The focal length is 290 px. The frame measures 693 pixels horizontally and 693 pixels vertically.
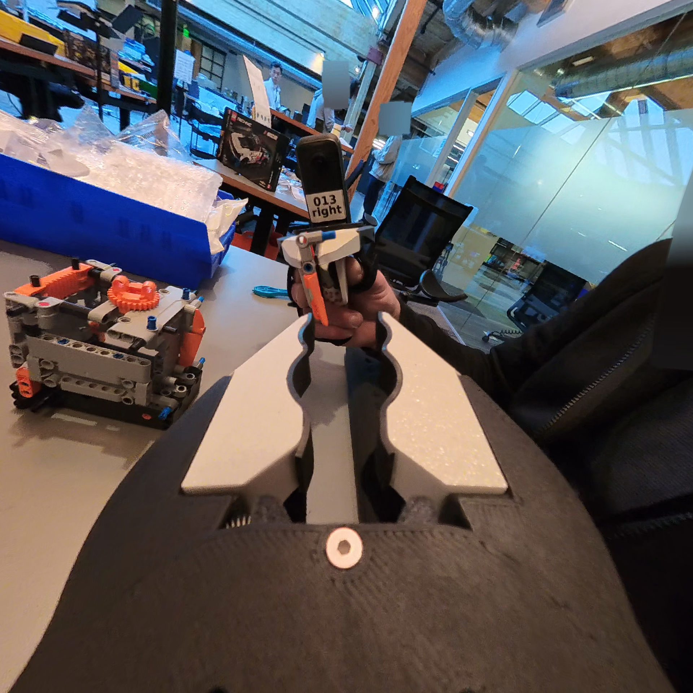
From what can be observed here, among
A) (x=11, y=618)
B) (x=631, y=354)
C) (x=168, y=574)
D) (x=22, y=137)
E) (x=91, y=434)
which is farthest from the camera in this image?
(x=22, y=137)

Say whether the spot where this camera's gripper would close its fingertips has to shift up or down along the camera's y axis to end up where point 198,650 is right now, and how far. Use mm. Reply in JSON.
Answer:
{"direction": "down", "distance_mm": 56}

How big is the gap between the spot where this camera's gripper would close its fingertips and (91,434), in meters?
0.216

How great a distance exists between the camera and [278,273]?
0.592 m

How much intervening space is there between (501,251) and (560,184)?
1388 millimetres

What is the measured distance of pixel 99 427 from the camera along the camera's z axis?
222 mm

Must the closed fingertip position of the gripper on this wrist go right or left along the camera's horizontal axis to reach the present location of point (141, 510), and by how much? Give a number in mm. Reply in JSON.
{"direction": "left", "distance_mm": 41}

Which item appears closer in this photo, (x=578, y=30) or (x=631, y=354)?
(x=631, y=354)

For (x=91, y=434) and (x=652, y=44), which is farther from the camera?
(x=652, y=44)

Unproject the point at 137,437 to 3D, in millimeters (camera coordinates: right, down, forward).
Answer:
(-163, 71, 227)

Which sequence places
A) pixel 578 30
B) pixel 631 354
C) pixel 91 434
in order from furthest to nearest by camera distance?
1. pixel 578 30
2. pixel 631 354
3. pixel 91 434

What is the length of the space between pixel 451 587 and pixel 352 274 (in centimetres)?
24.2

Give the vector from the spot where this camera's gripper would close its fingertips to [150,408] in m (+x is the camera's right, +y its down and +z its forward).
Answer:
(-0.151, 0.063, 0.072)

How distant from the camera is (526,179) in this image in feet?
8.514

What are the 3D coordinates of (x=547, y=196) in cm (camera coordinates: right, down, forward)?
(159.5, -119.3, 231.3)

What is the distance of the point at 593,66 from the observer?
2928mm

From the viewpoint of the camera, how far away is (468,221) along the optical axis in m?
3.370

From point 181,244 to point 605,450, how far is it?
1.630 ft

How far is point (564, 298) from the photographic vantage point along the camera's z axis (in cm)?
249.9

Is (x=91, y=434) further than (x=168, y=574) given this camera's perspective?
Yes

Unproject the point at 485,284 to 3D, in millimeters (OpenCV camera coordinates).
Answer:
(1971, -882, 4118)

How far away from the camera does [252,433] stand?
0.074m

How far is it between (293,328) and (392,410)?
2.23 inches

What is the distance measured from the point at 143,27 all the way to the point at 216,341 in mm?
7049

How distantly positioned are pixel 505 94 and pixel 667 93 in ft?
4.569

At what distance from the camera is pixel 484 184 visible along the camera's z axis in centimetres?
322.6

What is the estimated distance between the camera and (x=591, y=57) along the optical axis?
2.965 metres
